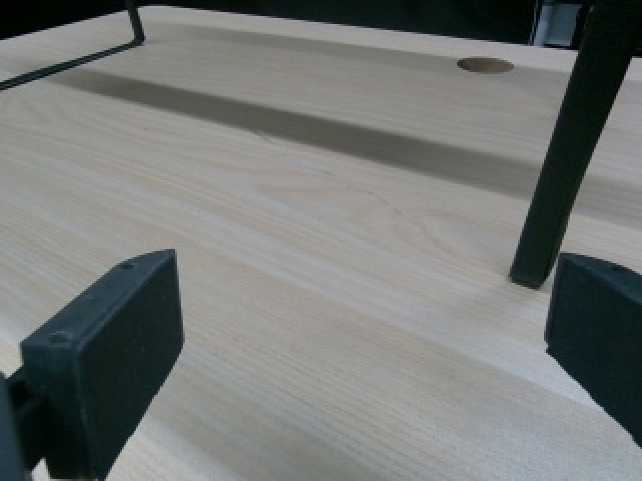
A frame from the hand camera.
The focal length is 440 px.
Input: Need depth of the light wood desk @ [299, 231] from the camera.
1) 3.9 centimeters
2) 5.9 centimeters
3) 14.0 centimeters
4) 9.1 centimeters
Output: 3
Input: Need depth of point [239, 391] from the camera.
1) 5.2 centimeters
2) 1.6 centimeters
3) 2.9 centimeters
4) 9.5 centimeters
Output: 4
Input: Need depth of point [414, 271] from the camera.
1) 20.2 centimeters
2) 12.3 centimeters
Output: 2
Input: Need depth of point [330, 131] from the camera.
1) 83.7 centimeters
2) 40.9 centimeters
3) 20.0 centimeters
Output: 3
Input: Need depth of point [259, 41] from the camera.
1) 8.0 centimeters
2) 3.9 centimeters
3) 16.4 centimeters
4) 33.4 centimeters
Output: 4
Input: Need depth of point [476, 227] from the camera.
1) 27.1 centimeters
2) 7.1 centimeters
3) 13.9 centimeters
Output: 3
